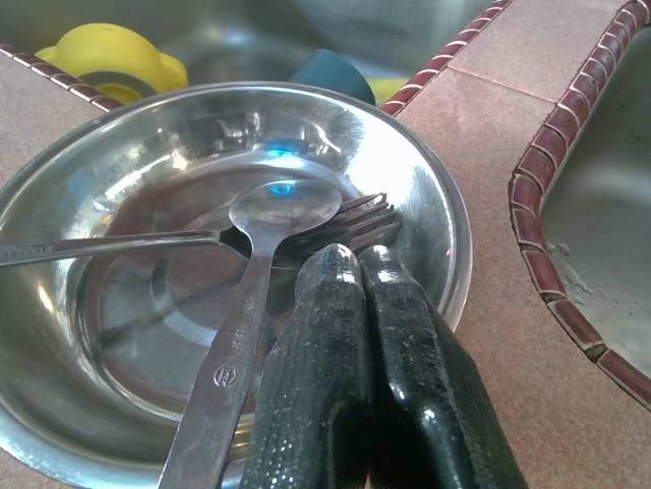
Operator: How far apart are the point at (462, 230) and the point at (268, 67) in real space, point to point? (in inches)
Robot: 17.8 in.
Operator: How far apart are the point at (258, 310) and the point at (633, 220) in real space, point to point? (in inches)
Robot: 15.4 in.
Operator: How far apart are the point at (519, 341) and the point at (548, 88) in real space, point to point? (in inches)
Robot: 6.1 in.
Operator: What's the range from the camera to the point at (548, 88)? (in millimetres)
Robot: 217 mm.
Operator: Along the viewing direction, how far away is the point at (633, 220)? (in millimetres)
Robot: 359 mm.
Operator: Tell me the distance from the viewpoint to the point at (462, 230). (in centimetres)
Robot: 13.4 cm.
